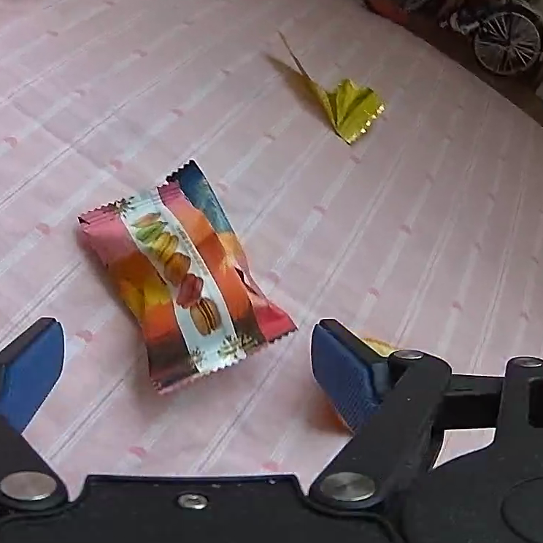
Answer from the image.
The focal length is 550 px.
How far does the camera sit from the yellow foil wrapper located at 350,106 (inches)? About 11.8 inches.
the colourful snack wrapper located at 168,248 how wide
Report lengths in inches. About 2.0 inches.
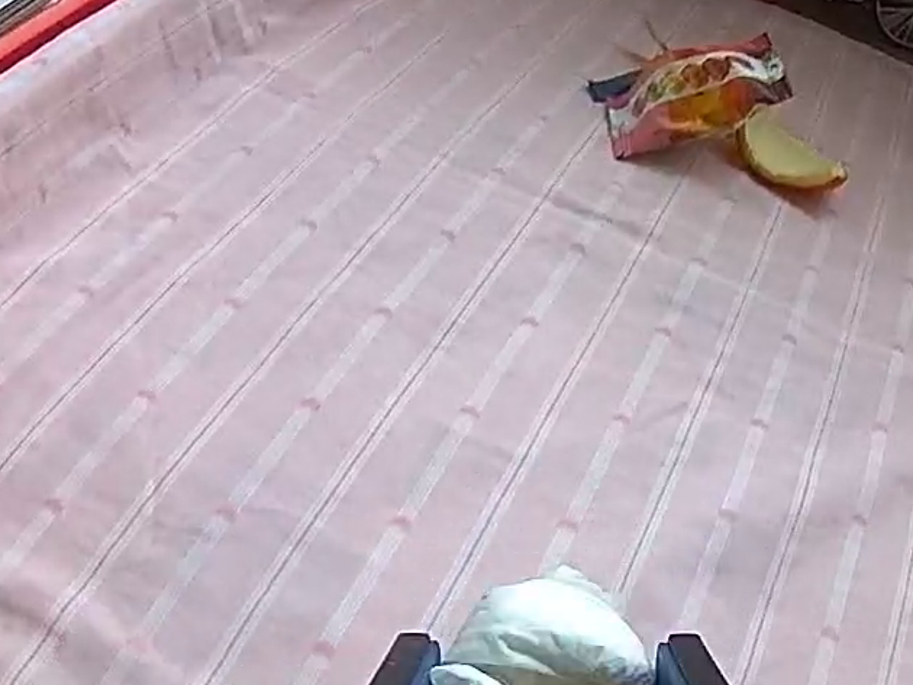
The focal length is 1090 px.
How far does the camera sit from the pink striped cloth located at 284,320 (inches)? About 13.7 inches.
